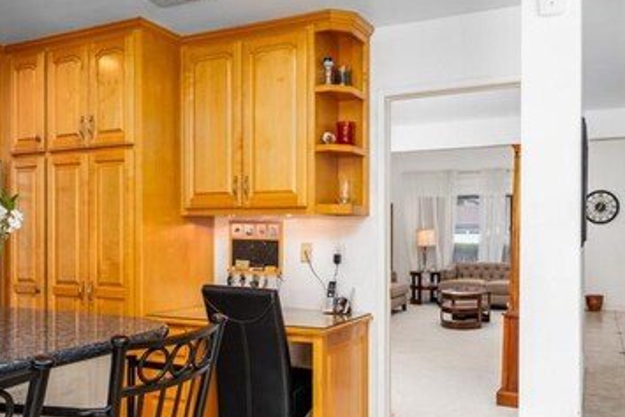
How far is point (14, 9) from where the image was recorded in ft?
10.4

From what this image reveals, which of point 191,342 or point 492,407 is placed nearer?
point 191,342

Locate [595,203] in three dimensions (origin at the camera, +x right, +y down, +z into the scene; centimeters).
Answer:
(487, -8, 992)

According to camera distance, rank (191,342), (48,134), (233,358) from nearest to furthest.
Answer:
(191,342) → (233,358) → (48,134)

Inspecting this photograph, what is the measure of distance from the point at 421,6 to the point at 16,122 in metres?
2.55

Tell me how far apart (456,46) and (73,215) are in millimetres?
2439

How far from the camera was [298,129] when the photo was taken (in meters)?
3.26

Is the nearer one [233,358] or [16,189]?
[233,358]

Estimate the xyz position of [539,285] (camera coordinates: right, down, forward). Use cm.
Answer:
(73, 25, 184)

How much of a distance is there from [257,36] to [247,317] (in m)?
1.62

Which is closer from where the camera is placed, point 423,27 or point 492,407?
point 423,27

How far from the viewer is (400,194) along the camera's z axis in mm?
11403

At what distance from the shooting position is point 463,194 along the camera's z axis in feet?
36.3

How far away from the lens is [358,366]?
3272 millimetres

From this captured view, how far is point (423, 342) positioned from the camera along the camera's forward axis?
700 centimetres

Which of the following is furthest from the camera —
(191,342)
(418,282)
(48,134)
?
(418,282)

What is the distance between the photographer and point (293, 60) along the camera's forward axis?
10.8 ft

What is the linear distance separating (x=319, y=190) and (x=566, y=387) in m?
1.80

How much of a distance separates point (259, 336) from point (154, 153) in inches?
50.6

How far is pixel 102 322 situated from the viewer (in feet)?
6.60

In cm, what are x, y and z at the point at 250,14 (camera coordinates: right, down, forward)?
(-33, -105, 325)

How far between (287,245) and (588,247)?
7.99m

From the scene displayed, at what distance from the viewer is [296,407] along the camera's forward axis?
9.52ft
